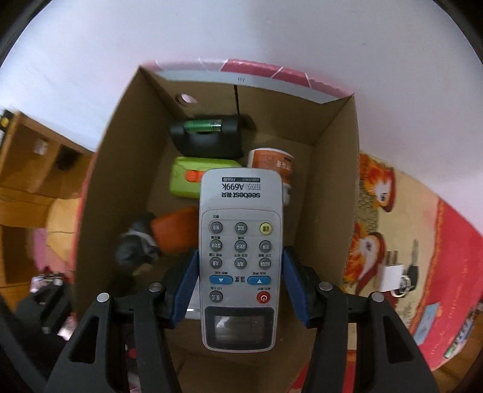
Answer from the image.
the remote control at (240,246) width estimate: 5.0 cm
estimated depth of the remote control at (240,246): 11.2 cm
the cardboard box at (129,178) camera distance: 15.6 cm
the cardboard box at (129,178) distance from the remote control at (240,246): 12.6 cm
